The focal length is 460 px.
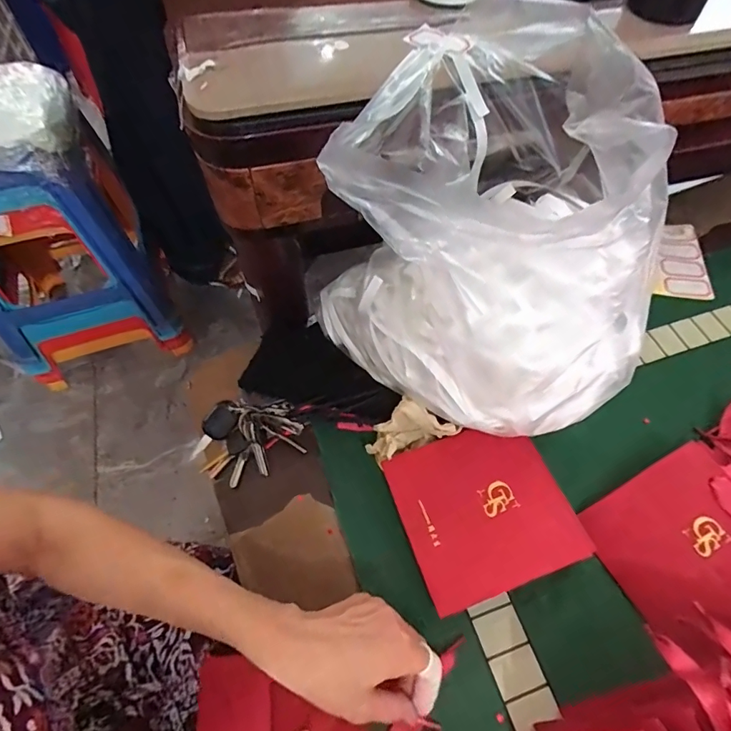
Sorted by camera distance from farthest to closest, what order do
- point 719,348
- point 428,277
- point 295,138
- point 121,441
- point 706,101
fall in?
point 121,441
point 719,348
point 706,101
point 295,138
point 428,277

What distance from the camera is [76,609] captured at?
440 millimetres

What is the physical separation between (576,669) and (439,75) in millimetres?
511

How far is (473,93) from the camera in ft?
1.22

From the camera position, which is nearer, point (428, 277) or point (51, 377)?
point (428, 277)

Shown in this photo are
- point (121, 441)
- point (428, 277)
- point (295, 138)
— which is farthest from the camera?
point (121, 441)

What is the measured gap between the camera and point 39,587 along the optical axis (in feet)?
1.45

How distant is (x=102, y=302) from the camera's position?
94.6 cm

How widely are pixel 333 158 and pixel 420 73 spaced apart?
4.97 inches

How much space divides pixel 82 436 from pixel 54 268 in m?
0.48

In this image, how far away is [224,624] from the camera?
0.33 meters

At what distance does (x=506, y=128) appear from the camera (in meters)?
0.42

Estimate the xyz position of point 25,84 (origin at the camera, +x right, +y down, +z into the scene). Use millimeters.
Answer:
(-595, -491, 797)

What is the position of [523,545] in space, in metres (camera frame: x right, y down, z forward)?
(0.137, 0.156, 0.396)

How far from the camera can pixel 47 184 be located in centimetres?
74.9

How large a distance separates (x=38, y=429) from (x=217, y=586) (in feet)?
3.22

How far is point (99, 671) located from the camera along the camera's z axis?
0.41 m

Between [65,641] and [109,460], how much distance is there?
638 mm

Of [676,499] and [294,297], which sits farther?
[294,297]

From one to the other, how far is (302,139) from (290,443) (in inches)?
11.35

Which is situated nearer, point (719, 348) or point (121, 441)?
point (719, 348)

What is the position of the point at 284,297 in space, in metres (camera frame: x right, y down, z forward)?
(-0.100, -0.084, 0.560)

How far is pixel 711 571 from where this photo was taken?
1.298 feet
